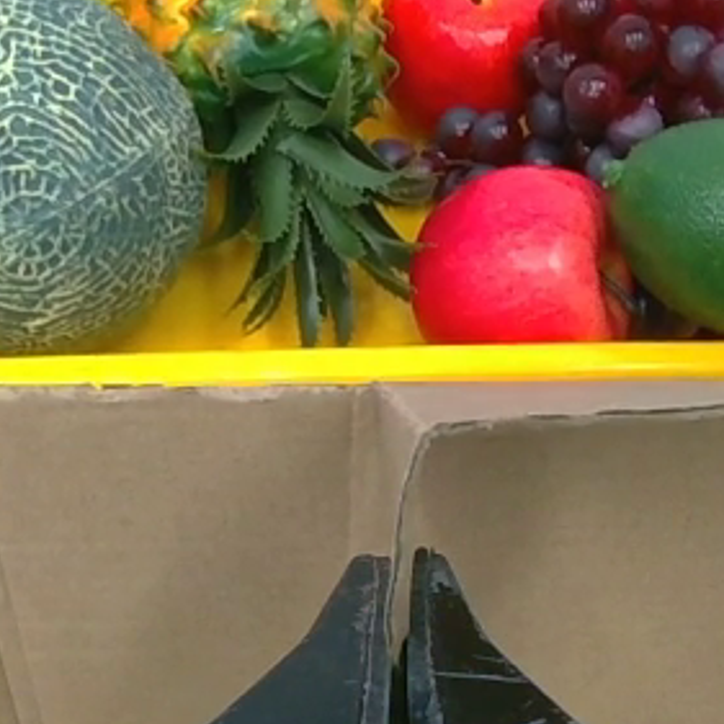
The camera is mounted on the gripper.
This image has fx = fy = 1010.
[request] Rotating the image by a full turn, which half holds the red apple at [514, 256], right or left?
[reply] Right
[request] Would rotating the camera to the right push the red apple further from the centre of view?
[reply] No
